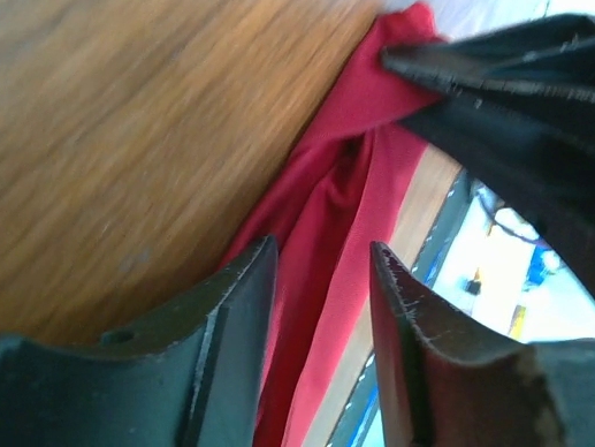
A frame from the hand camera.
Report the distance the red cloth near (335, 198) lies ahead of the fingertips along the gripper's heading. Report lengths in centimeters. 2.5
